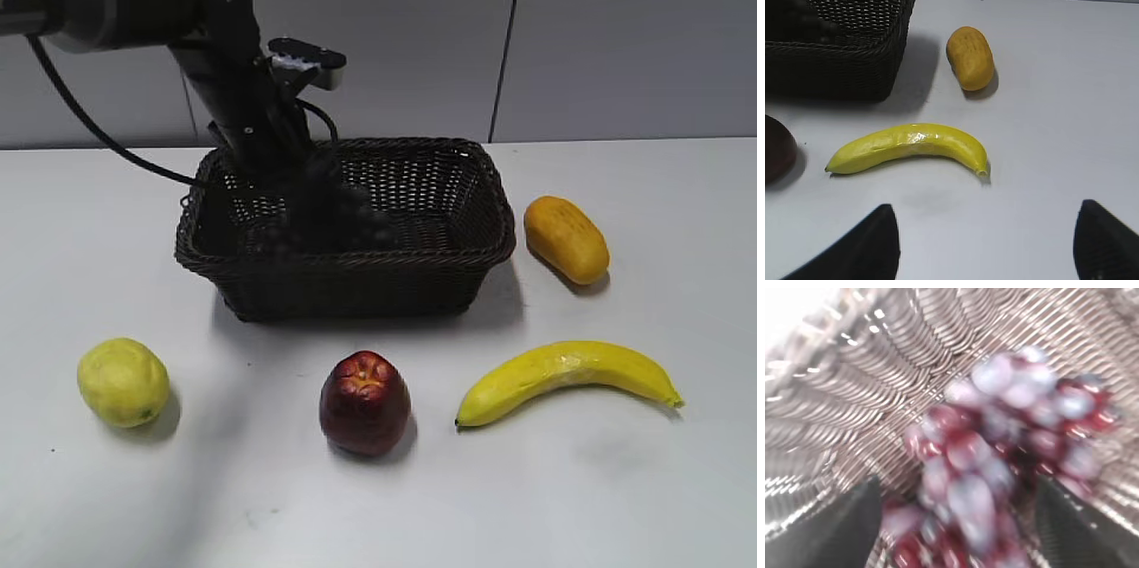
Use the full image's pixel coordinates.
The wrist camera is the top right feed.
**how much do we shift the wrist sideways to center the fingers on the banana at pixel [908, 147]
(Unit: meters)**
0.090 m to the left

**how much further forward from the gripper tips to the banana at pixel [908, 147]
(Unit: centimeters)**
28.9 cm

